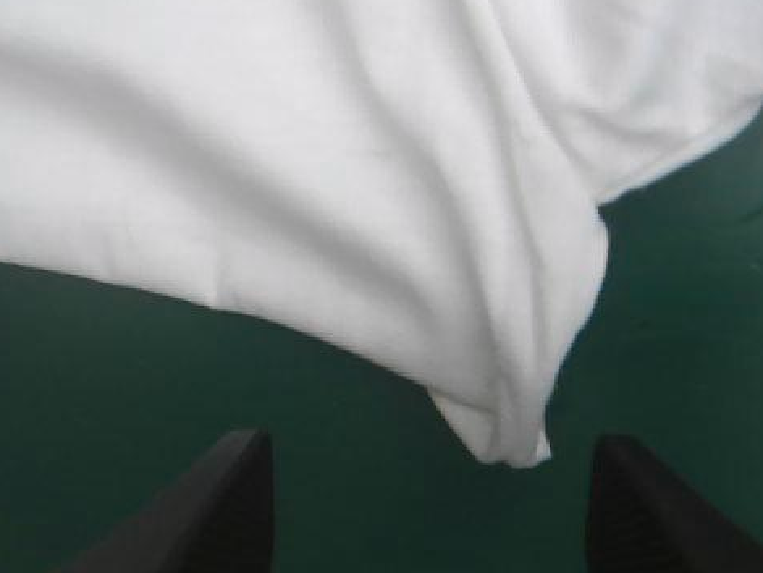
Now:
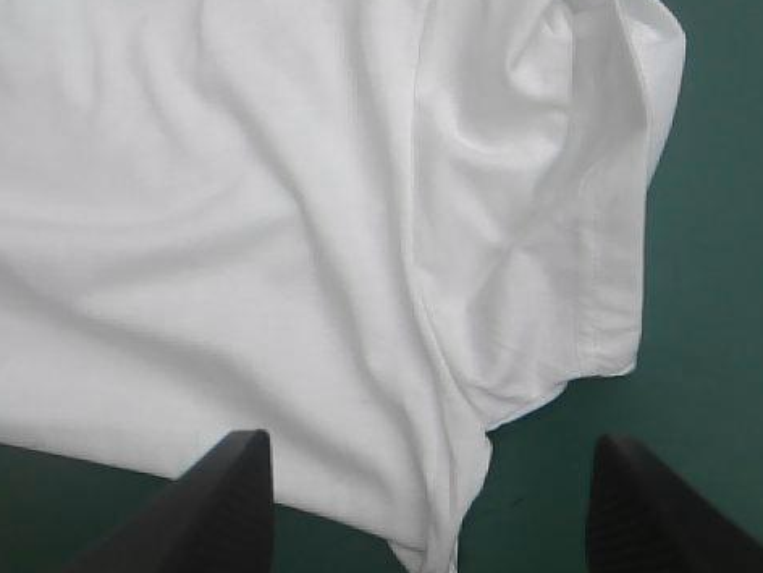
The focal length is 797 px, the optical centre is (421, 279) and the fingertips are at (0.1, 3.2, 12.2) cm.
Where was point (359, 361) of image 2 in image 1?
[368, 85]
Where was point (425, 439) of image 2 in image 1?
[485, 225]
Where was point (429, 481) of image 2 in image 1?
[494, 302]
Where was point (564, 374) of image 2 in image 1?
out of view
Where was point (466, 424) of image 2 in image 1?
[560, 194]
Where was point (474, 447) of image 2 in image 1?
[576, 236]
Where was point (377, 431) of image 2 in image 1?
[404, 209]
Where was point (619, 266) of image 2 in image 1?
out of view
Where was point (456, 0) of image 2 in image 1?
out of view
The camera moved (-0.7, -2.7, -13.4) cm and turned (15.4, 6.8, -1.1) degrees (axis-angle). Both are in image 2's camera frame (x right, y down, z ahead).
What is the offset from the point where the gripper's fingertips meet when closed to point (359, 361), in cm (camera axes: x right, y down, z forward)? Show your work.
Match in image 1: (368, 85)
Lens distortion: small
With the camera's turn undone = (368, 85) rotated by (-15.4, -6.8, 1.1) degrees = (276, 300)
Disparity in x = 276 - 359 = -83 px
Pixels from centre = 276 - 421 = -145 px
Depth = (focal length · move right - pixels from centre · move ahead) / disparity = (797 · (-0.7) - (-145) · (-13.4)) / (-83) = (-557.9 - 1943) / (-83) = -2500.9 / (-83) = 30.1 cm
Right of the camera = (x - centre x) · depth / focal length = (359 - 421) · 30.1 / 797 = -2.3 cm
Down from the camera = (y - centre y) · depth / focal length = (361 - 279) · 30.1 / 797 = 3.1 cm
Offset = (right, down, depth) - fingertips = (-2.3, 3.1, 30.1) - (0.1, 3.2, 12.2) = (-2.4, -0.1, 17.9) cm
Between the fingers? no
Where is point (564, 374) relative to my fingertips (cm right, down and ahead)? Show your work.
Match in image 1: out of view, so can't triangulate
Depth ≈ 29.2 cm
Right of the camera = (x - centre x) · depth / focal length = (564 - 421) · 29.2 / 797 = 5.2 cm
Down from the camera = (y - centre y) · depth / focal length = (374 - 279) · 29.2 / 797 = 3.5 cm
Offset = (right, down, depth) - fingertips = (5.2, 3.5, 29.2) - (0.1, 3.2, 12.2) = (5.1, 0.3, 17.0) cm
Between the fingers? no
